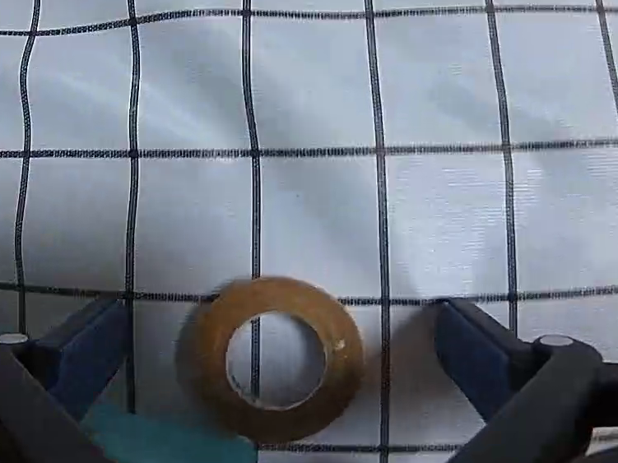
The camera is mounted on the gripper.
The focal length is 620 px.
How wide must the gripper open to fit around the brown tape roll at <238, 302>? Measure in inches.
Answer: Best guess: 1.7 inches.
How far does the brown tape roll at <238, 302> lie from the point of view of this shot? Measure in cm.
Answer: Roughly 15.1 centimetres.
